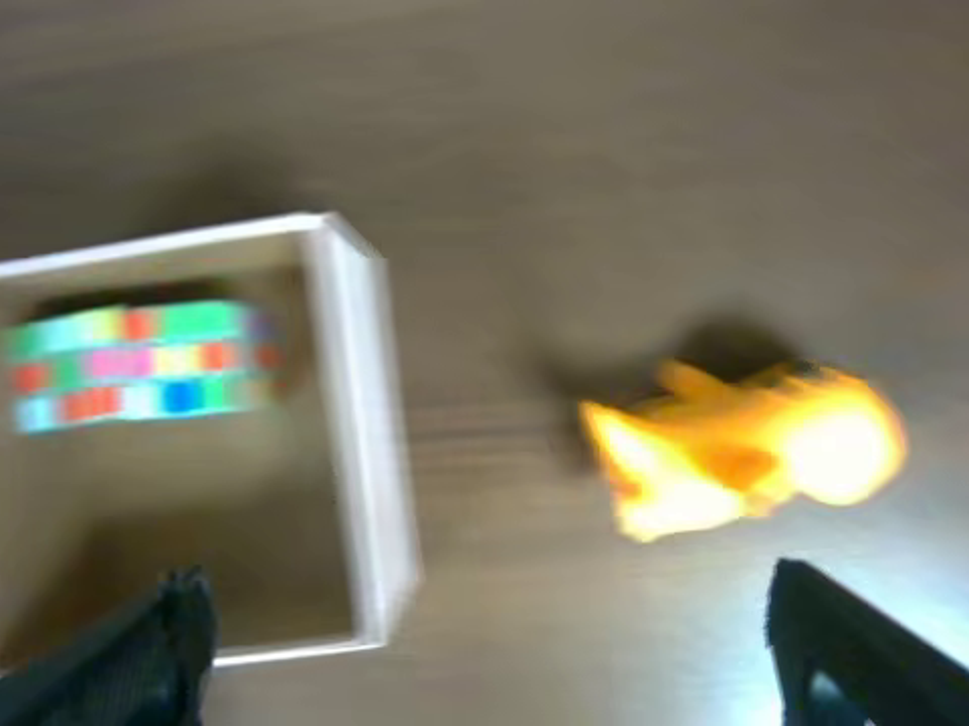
(1) Would moving the gripper rightward in the image take it from the yellow duck toy toward the multicoloured cube at column 164, row 361?
(A) yes
(B) no
Solution: B
(2) Between the claim that the multicoloured cube at column 164, row 361 is further left than the yellow duck toy and the claim that the yellow duck toy is further left than the multicoloured cube at column 164, row 361, which is mistaken, the first claim or the second claim?
(A) the first claim
(B) the second claim
Solution: B
